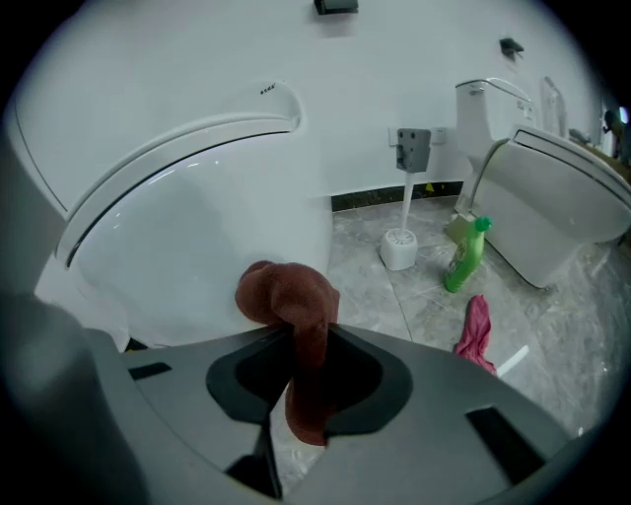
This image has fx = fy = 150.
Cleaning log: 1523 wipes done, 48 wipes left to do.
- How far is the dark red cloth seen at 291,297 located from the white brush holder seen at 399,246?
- 41.2 cm
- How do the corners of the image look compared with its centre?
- The corners are dark, while the centre is brightly lit.
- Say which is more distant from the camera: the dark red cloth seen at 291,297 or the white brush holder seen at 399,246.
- The white brush holder
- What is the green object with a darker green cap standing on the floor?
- A bottle
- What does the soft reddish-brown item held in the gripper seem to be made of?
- Fabric
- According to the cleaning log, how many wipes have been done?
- 1523 wipes
